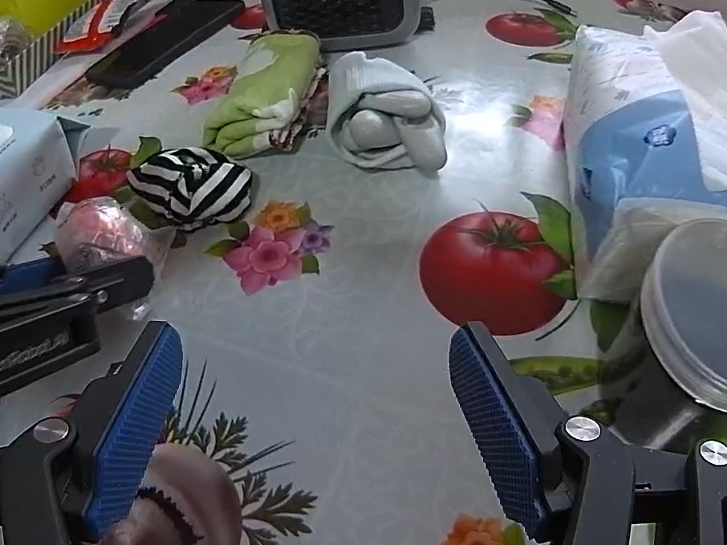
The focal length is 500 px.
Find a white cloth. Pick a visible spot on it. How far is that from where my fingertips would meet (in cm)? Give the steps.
Where the fingertips would meet: at (314, 341), depth ≈ 12.9 cm
White cloth: at (383, 116), depth ≈ 23.3 cm
Forward = object depth - fingertip depth = 23.3 - 12.9 = 10.4 cm
Right of the fingertips ≈ 3.4 cm
Down from the fingertips ≈ -7.9 cm
Straight-line distance = √(forward² + right² + down²) = √(10.4² + 3.4² + (-7.9)²) = 13.5 cm
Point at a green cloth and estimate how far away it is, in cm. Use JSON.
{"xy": [281, 63], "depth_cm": 29.1}
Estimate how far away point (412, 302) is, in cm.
20.0
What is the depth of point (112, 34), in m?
0.46
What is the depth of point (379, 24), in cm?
33.5
